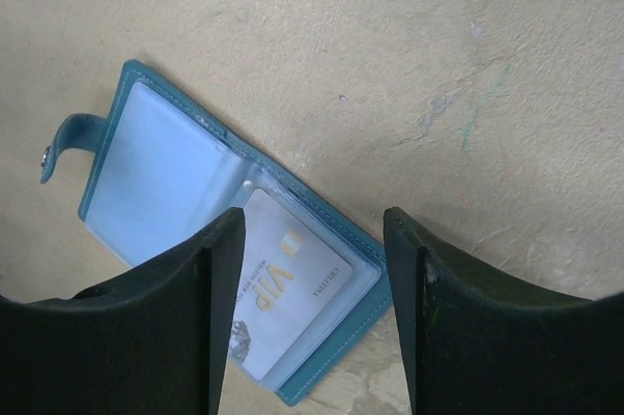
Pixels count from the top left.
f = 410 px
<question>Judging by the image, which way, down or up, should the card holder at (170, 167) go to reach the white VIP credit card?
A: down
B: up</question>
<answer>A: down</answer>
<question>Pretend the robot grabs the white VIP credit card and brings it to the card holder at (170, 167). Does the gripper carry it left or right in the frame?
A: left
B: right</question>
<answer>A: left</answer>
